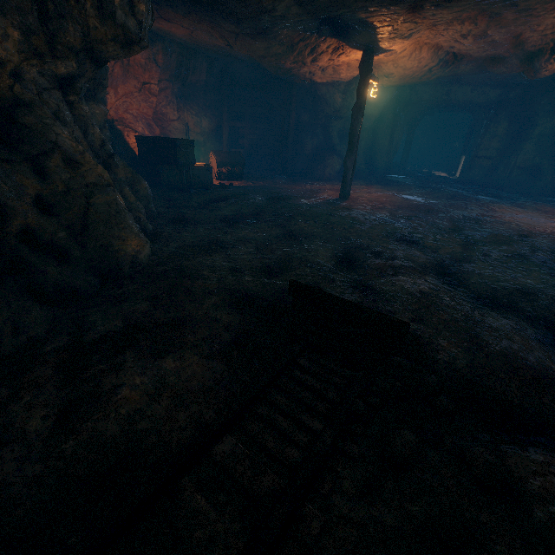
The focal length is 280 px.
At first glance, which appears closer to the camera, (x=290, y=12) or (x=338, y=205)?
(x=290, y=12)

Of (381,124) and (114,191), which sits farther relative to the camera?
(381,124)

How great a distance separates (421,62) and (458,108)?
41.2 ft

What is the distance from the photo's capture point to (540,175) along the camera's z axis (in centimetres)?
1534

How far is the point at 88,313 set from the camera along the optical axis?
3461 mm

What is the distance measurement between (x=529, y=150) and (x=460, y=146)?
10.6 metres

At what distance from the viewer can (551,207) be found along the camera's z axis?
11.6 metres

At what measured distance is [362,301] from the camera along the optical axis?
12.7 ft

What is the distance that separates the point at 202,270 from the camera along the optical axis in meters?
4.59

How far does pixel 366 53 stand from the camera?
352 inches

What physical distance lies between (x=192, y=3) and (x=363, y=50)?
17.7 ft

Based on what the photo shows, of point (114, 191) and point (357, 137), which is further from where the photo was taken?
point (357, 137)

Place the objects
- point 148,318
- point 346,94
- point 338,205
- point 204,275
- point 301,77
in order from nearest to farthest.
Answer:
1. point 148,318
2. point 204,275
3. point 338,205
4. point 301,77
5. point 346,94

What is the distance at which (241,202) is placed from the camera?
354 inches

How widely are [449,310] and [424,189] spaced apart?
12186 millimetres

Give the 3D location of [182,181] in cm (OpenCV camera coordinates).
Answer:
(-370, -374, 1082)

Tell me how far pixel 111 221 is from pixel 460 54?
1363 centimetres

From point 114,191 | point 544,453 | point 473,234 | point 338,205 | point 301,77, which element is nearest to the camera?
point 544,453

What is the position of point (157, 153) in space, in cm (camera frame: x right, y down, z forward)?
(-454, -467, 1048)

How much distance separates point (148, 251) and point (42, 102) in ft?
9.46

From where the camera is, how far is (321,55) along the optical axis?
9.77 meters

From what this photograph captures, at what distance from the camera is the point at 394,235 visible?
7117mm

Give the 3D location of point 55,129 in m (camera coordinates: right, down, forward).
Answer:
(-3.42, -2.27, 4.27)
